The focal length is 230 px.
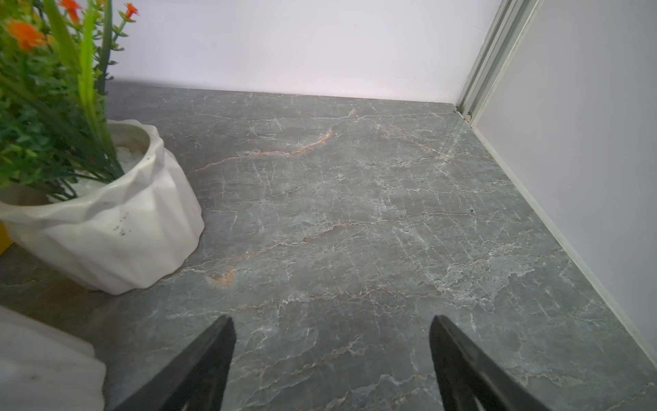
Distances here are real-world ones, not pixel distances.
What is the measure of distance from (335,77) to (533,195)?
12.85 inches

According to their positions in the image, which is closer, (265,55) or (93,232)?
(93,232)

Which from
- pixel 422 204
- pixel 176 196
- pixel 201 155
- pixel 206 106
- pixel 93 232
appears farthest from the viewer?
pixel 206 106

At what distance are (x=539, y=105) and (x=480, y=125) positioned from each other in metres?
0.088

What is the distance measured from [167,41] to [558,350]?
0.566 meters

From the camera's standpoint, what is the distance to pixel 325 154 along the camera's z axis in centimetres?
28.3

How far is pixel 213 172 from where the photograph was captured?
0.250 meters

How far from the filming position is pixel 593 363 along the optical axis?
0.155m

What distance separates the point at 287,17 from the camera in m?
0.340

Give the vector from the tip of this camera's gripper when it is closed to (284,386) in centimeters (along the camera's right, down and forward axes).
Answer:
(-2.8, 5.3, 4.2)

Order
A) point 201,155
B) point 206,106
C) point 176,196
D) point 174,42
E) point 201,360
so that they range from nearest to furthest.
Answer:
1. point 201,360
2. point 176,196
3. point 201,155
4. point 206,106
5. point 174,42

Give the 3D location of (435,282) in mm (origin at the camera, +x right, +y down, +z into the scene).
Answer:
(85, 62, 185)

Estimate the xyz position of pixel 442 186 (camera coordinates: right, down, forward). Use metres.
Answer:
(0.127, -0.014, 0.261)

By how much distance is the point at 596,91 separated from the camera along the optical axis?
0.252 m

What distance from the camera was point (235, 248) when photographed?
0.637 ft

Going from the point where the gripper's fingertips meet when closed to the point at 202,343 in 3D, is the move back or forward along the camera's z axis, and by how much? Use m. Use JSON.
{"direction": "back", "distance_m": 0.019}

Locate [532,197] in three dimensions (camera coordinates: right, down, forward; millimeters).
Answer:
(231, -2, 262)

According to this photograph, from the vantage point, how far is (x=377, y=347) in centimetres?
15.3

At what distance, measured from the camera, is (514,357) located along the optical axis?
0.506ft

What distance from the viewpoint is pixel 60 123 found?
0.337 feet

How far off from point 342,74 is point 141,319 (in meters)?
0.391

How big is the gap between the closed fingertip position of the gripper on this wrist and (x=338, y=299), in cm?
7.9

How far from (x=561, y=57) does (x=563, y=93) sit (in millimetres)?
44

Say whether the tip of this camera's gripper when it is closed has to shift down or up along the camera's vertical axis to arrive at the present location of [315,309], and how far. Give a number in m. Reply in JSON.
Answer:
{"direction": "down", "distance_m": 0.023}

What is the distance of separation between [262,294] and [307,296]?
0.033m

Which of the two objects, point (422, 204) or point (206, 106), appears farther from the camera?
point (206, 106)
